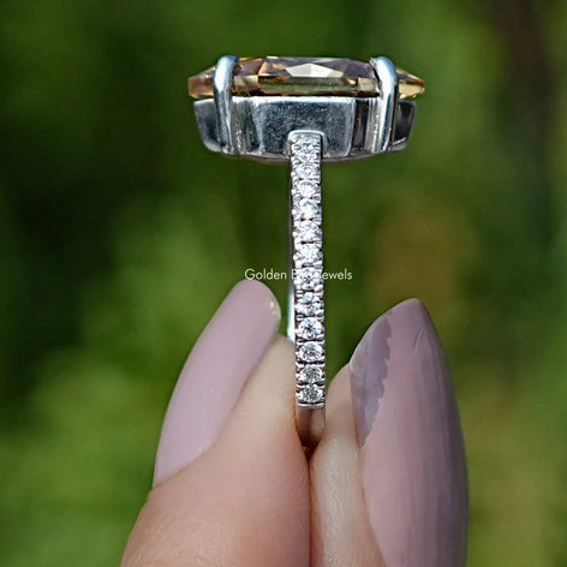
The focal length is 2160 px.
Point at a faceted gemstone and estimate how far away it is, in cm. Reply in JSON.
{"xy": [304, 77], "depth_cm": 13.5}
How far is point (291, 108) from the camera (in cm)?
13.4
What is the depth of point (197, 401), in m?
0.137
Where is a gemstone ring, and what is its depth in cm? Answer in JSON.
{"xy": [304, 141], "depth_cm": 13.4}
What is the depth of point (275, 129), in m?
0.135
